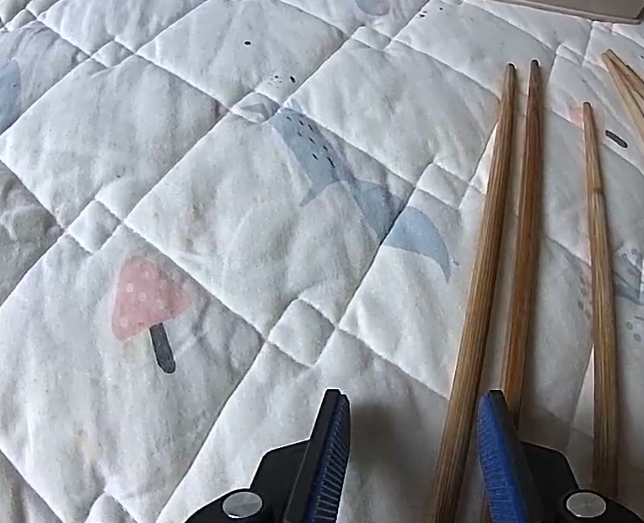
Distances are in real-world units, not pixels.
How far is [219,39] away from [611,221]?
190 mm

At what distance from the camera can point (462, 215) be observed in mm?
180

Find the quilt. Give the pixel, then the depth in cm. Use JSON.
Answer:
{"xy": [139, 84], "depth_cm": 19.8}

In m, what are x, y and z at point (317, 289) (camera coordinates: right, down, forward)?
(-0.001, 0.008, 0.156)

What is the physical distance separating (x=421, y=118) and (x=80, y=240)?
5.44 inches

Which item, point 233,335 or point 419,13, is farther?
point 419,13

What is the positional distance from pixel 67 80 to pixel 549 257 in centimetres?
20.9

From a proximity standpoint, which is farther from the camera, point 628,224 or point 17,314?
point 628,224

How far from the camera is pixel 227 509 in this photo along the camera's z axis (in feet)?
0.25

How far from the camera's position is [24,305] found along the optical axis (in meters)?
0.14

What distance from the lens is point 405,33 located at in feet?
0.80

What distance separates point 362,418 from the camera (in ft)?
0.45

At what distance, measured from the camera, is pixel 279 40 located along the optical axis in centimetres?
22.4

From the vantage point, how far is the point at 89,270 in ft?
0.49

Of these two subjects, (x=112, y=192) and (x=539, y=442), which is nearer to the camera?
(x=539, y=442)

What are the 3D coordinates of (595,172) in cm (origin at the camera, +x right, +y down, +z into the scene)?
(11.6, -4.0, 20.0)

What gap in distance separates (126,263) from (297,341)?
59 millimetres

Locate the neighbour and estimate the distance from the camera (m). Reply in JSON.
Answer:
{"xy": [523, 286], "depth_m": 0.160}

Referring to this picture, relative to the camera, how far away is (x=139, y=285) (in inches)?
5.90
